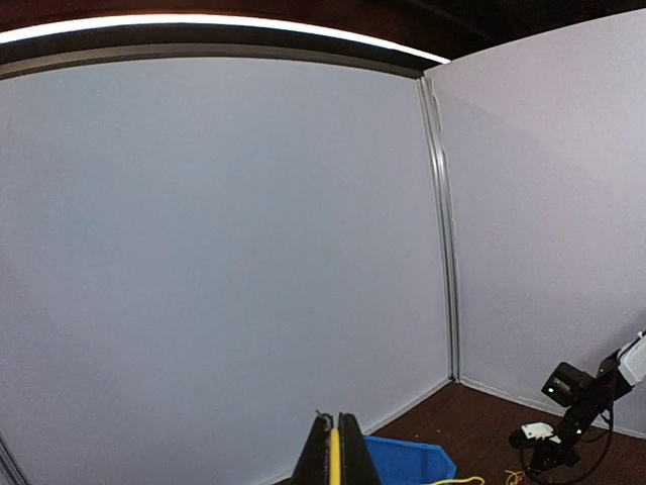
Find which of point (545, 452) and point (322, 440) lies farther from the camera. Point (545, 452)
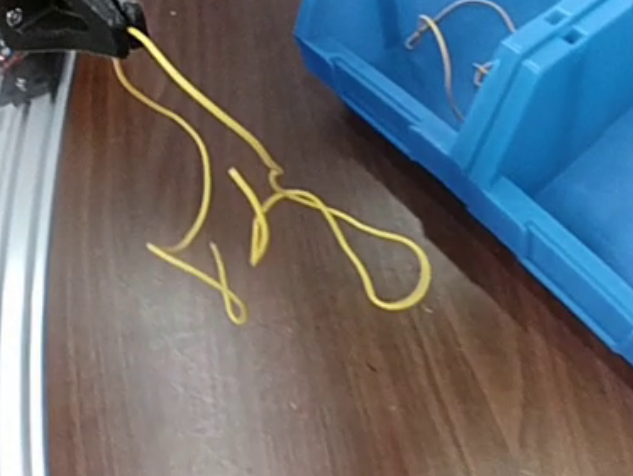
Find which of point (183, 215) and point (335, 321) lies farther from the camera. Point (183, 215)
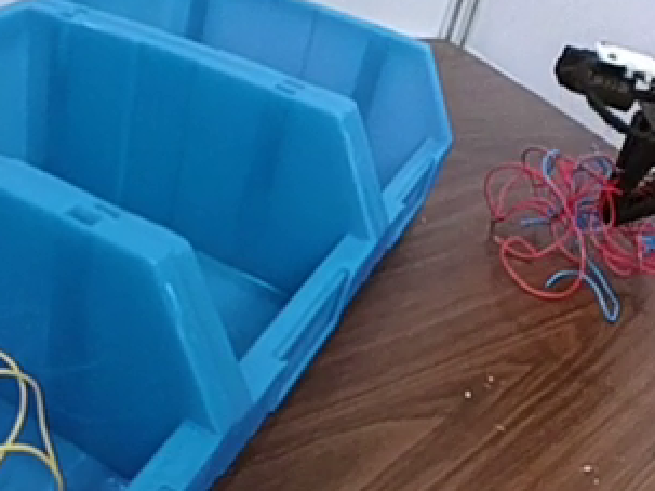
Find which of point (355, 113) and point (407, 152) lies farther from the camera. Point (407, 152)
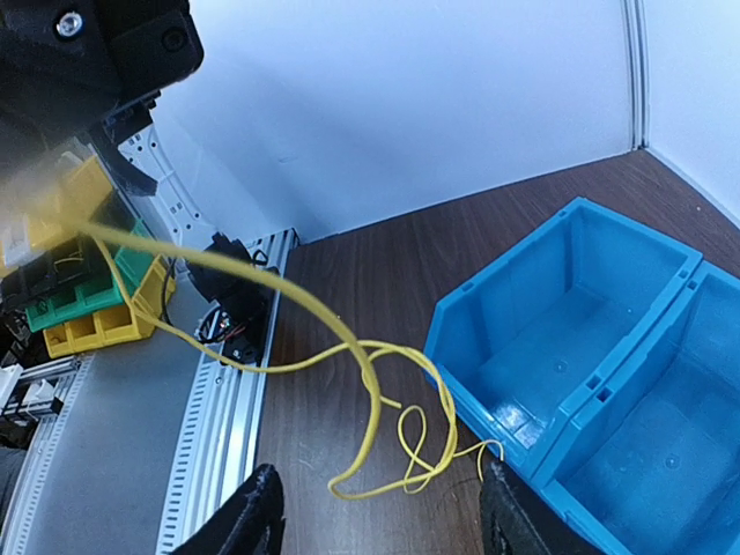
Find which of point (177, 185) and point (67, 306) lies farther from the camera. Point (67, 306)
